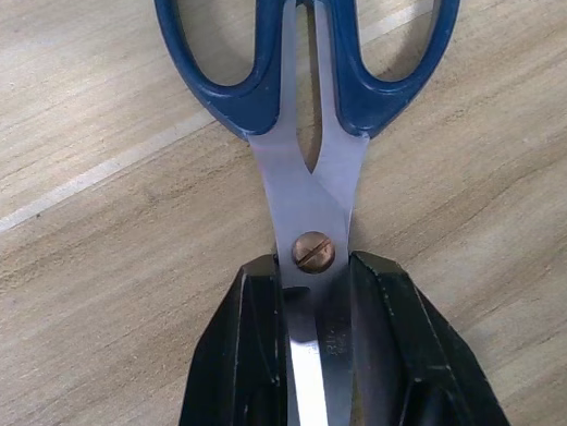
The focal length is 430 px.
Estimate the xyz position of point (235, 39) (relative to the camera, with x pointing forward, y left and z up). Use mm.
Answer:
(113, 13, 45)

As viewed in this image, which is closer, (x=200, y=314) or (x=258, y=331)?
(x=258, y=331)

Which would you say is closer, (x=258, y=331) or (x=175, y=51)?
(x=258, y=331)

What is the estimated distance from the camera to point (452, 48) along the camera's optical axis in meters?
0.117

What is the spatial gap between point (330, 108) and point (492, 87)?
46mm

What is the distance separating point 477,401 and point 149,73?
104 mm

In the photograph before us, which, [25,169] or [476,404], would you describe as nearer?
[476,404]

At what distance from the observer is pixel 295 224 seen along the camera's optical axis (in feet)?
0.328

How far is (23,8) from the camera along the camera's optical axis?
0.370 feet

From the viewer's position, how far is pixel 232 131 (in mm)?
106

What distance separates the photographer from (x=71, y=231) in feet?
0.359

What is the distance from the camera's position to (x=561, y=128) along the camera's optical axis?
116 mm

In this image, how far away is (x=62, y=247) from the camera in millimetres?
109

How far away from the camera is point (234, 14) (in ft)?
0.374

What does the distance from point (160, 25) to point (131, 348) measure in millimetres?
81

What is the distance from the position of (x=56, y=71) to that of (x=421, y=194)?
101 mm

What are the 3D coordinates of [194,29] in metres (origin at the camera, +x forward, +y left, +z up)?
(0.113, 0.023, 0.048)

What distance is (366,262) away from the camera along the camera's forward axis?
0.094 meters

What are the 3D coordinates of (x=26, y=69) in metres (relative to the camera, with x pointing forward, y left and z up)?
(0.112, 0.067, 0.038)

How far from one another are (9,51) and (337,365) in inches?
4.58

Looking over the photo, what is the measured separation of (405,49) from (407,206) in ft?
0.136
